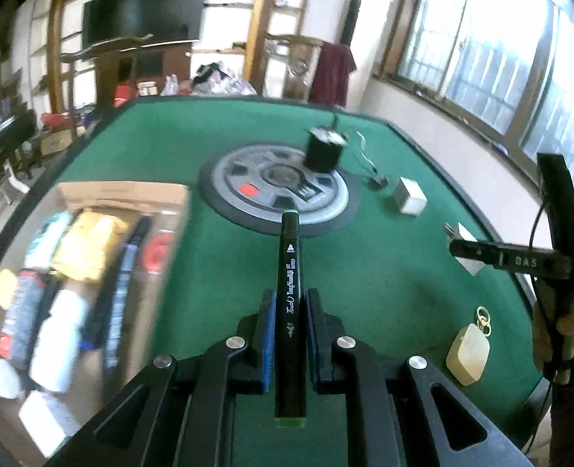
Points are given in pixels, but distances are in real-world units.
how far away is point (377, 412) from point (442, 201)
That's roughly 46.5 cm.

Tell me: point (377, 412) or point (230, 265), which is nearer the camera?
Point (377, 412), it seems.

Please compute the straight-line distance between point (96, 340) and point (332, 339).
About 16.8 cm, straight-line.

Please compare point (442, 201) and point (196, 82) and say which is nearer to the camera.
Point (442, 201) is closest.

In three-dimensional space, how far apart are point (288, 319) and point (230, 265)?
approx 12.4 cm

